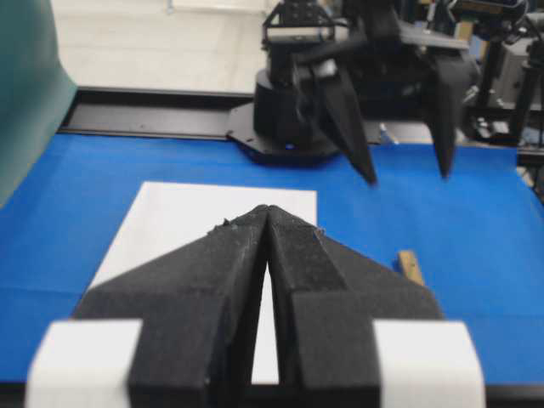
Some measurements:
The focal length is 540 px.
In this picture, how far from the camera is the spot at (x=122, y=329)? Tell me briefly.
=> The spot at (x=122, y=329) sits 61 millimetres from the camera.
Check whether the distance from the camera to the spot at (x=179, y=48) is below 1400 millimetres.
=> No.
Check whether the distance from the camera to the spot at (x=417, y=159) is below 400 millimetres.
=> No.
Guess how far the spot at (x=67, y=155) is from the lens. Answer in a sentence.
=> Looking through the camera, the spot at (x=67, y=155) is about 758 millimetres away.
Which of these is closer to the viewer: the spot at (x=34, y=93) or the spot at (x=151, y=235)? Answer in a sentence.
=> Measured from the camera, the closer of the spot at (x=34, y=93) and the spot at (x=151, y=235) is the spot at (x=151, y=235).
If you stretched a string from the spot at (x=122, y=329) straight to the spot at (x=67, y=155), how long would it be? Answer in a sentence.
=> The estimated distance from the spot at (x=67, y=155) to the spot at (x=122, y=329) is 747 millimetres.
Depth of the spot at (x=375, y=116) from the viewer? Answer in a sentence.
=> Looking through the camera, the spot at (x=375, y=116) is about 884 millimetres away.
